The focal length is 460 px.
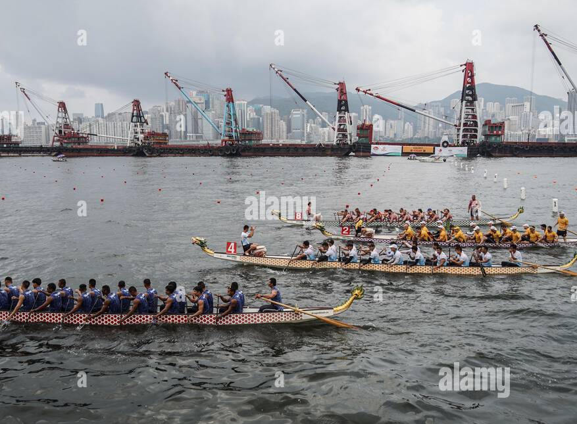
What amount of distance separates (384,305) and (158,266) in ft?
45.0

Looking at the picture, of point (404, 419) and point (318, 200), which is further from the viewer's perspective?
point (318, 200)

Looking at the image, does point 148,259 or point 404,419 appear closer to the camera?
point 404,419

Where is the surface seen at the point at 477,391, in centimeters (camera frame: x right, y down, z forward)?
(570, 543, 1360)

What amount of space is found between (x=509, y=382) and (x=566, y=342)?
4.56 m

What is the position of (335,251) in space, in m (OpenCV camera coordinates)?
(2.62, 2.26, 25.69)

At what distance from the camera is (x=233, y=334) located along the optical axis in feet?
56.6

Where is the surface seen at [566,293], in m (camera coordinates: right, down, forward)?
(13.33, 3.95, 22.01)

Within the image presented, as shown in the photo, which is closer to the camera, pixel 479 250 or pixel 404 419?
pixel 404 419

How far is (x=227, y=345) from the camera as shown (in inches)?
650

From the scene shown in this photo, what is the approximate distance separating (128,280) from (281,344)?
11.3m

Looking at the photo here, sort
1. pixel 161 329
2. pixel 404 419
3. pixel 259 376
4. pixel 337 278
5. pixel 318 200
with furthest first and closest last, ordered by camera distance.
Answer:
pixel 318 200, pixel 337 278, pixel 161 329, pixel 259 376, pixel 404 419

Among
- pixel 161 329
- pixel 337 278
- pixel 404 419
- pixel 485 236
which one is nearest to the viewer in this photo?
pixel 404 419

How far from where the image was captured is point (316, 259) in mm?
25554

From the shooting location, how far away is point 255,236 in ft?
117

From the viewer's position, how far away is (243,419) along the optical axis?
1213 centimetres

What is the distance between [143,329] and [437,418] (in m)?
11.1

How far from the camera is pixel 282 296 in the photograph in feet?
71.1

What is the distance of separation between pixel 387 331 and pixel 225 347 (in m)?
6.34

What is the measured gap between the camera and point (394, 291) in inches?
884

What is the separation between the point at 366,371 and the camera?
14694mm

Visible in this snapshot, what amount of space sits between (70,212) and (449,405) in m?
44.3

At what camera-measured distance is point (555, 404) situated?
1283cm
